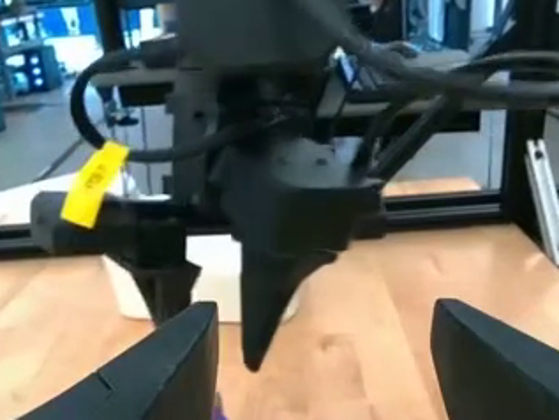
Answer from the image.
viewer distance to the spot at x=355, y=209:
238 mm
viewer distance to the spot at x=314, y=240:
237 mm
viewer distance to the spot at x=283, y=369:
477 mm
